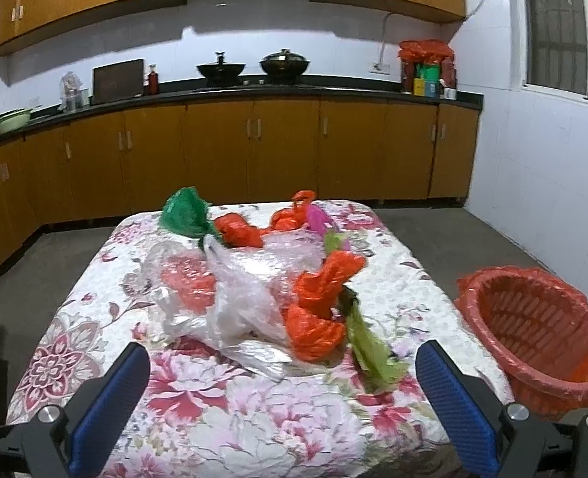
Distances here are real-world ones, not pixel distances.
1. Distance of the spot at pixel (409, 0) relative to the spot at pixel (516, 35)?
0.76 meters
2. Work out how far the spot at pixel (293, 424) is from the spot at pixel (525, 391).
0.28 meters
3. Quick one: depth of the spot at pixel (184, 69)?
1.98 meters
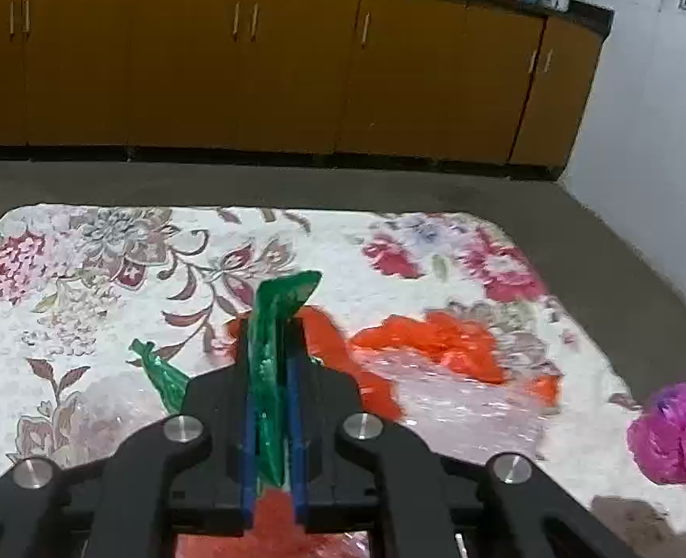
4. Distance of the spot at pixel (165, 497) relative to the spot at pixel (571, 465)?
0.32 meters
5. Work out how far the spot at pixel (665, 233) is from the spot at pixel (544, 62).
0.85 meters
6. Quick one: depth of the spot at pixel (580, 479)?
0.29 meters
